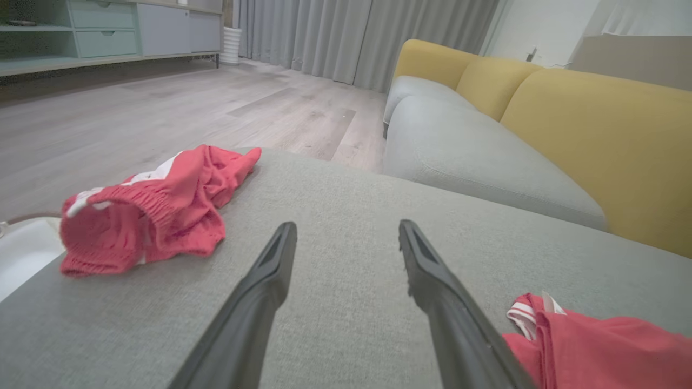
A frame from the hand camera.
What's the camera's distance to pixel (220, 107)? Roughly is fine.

170cm

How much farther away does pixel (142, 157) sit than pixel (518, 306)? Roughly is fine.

79cm

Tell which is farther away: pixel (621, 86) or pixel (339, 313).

pixel (621, 86)

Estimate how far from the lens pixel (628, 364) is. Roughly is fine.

18cm

